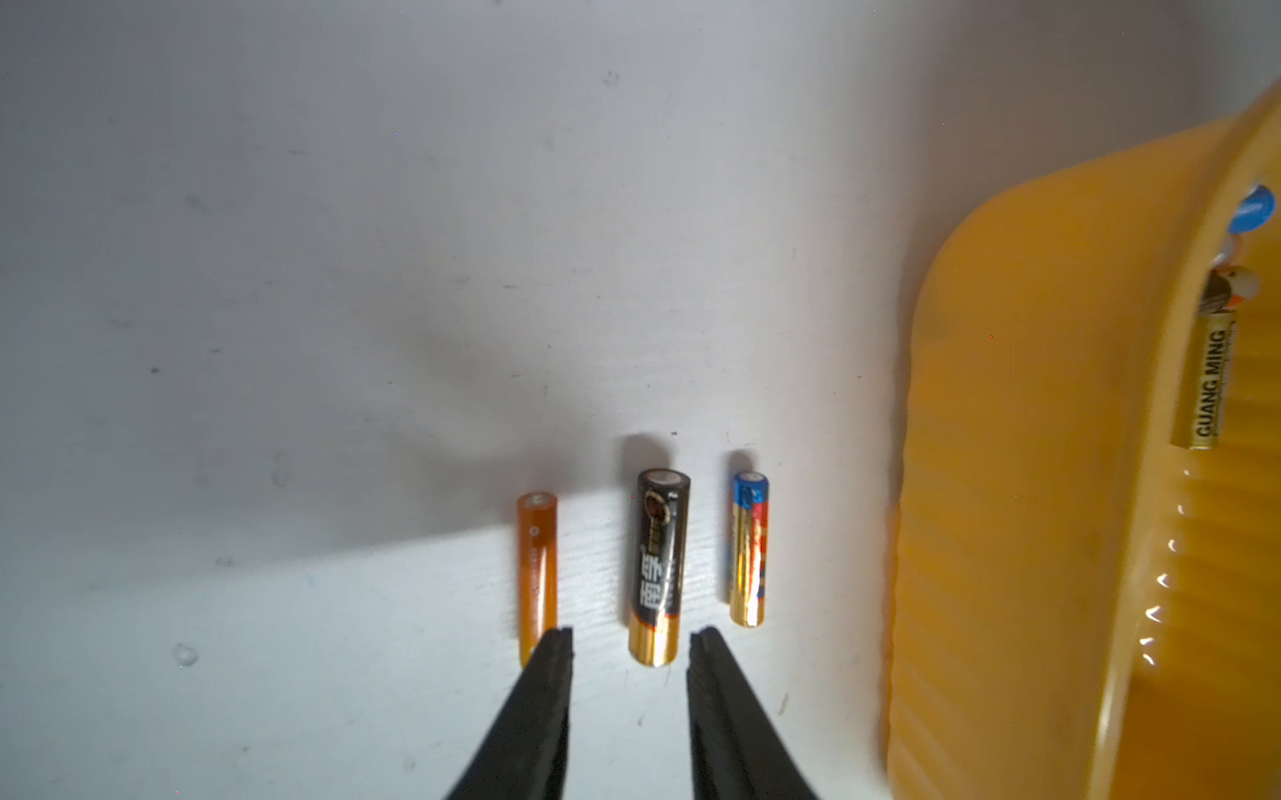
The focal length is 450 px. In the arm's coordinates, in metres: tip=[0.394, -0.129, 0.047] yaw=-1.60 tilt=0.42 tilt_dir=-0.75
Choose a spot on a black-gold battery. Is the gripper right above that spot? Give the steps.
Black-gold battery: at (660, 485)
Spot straight below the gripper: (602, 564)
Offset right in the image ≈ 0.012 m
Offset up in the image ≈ 0.024 m
Image right, in the arm's axes = (cos(yaw), sin(yaw)) = (cos(-1.60), sin(-1.60)) = (-0.029, -1.000)
Image up, in the arm's axes = (-sin(yaw), cos(yaw)) = (1.000, -0.029)
Move = offset right · image right + offset up · image up = 0.012 · (-0.029, -1.000) + 0.024 · (1.000, -0.029) = (0.024, -0.013) m
Target = tip + move = (0.394, -0.129) + (0.024, -0.013) = (0.418, -0.142) m
Length of the move = √(0.024² + (-0.013)²) = 0.027 m
Lined up (within 0.02 m)? 0.027 ≥ 0.02, so no
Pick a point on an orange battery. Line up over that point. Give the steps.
Orange battery: at (536, 507)
Spot straight below the gripper: (602, 564)
Offset right in the image ≈ -0.019 m
Offset up in the image ≈ 0.021 m
Image right, in the arm's axes = (cos(yaw), sin(yaw)) = (cos(-1.60), sin(-1.60)) = (-0.029, -1.000)
Image up, in the arm's axes = (-sin(yaw), cos(yaw)) = (1.000, -0.029)
Move = offset right · image right + offset up · image up = -0.019 · (-0.029, -1.000) + 0.021 · (1.000, -0.029) = (0.022, 0.018) m
Target = tip + move = (0.394, -0.129) + (0.022, 0.018) = (0.416, -0.111) m
Length of the move = √(0.022² + 0.018²) = 0.028 m
Lined up already (within 0.02 m)? 0.028 ≥ 0.02, so no
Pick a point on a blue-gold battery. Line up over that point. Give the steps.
Blue-gold battery: at (749, 481)
Spot straight below the gripper: (602, 564)
Offset right in the image ≈ 0.040 m
Offset up in the image ≈ 0.021 m
Image right, in the arm's axes = (cos(yaw), sin(yaw)) = (cos(-1.60), sin(-1.60)) = (-0.029, -1.000)
Image up, in the arm's axes = (-sin(yaw), cos(yaw)) = (1.000, -0.029)
Move = offset right · image right + offset up · image up = 0.040 · (-0.029, -1.000) + 0.021 · (1.000, -0.029) = (0.020, -0.041) m
Target = tip + move = (0.394, -0.129) + (0.020, -0.041) = (0.414, -0.170) m
Length of the move = √(0.020² + (-0.041)²) = 0.046 m
Lined up already (within 0.02 m)? 0.046 ≥ 0.02, so no
